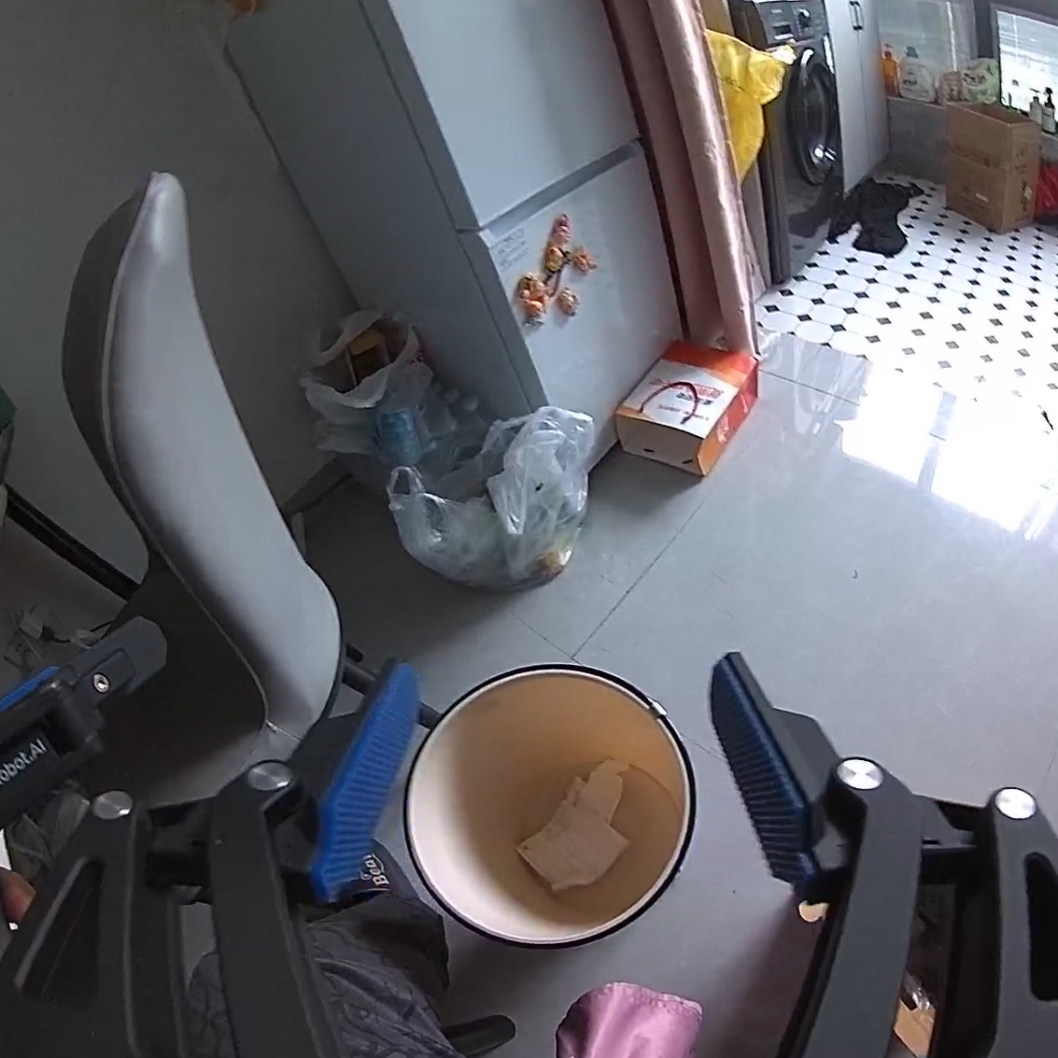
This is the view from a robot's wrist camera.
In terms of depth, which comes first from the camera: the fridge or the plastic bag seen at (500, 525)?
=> The fridge.
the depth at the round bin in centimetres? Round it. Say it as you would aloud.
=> Fifty-five centimetres.
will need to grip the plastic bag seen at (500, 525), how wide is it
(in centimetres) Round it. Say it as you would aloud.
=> Thirty-four centimetres.
